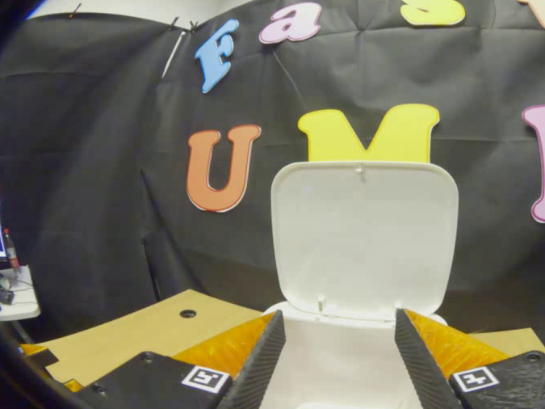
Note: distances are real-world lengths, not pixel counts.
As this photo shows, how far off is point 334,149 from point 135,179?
34.02 inches

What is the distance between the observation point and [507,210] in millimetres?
361

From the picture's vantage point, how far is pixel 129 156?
0.98m

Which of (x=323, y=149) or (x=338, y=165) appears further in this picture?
(x=323, y=149)

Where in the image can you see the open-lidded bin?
(348,403)

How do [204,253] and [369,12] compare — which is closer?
[369,12]

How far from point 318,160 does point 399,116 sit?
22.7 cm

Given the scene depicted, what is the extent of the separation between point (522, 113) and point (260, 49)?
31.97 inches

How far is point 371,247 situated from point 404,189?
7.6 cm

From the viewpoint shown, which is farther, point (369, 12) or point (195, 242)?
point (195, 242)

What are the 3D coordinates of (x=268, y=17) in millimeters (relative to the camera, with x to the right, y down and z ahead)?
(-84, -795, 741)

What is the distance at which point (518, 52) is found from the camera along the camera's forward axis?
0.935 feet

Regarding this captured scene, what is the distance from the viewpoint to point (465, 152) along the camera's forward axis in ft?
1.37

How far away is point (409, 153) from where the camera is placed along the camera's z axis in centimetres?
49.1

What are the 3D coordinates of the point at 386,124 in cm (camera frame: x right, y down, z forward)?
(24.8, -21.0, 51.7)

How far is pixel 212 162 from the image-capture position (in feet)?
2.75

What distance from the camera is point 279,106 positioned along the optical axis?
687mm

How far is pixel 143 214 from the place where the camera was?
1043mm
